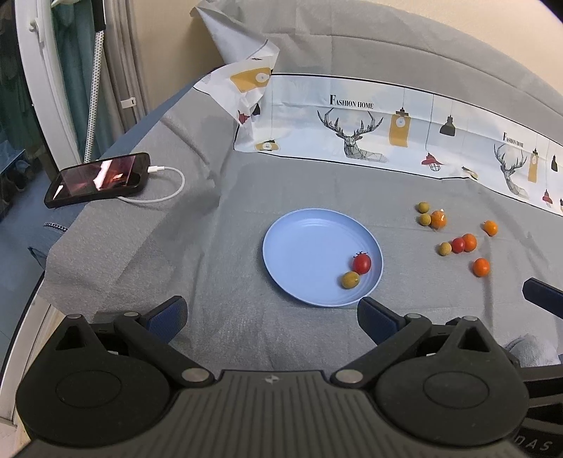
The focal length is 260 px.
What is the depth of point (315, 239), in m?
0.448
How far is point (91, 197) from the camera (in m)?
0.266
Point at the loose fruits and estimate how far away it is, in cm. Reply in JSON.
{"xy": [457, 243], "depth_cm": 43.5}
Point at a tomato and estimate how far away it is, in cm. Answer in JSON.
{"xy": [361, 263], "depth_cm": 39.6}
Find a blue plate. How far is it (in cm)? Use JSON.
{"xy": [299, 247], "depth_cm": 43.4}
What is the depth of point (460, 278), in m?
0.398
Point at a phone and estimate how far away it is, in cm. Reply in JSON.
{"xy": [99, 180], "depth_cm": 28.0}
